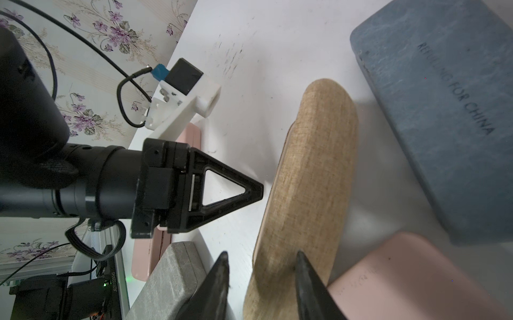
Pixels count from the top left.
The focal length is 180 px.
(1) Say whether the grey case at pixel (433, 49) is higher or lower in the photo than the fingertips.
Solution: higher
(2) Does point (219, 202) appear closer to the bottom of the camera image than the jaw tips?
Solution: no
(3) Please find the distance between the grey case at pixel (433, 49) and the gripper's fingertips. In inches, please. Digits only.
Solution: 6.4
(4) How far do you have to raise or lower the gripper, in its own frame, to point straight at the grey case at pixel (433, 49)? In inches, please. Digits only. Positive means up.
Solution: 3.8
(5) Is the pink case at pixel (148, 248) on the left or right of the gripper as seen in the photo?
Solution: left
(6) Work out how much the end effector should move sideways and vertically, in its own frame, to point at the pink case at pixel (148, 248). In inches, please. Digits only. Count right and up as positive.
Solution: (-6.8, -6.2)
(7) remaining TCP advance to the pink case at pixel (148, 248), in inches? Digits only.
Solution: 5.2
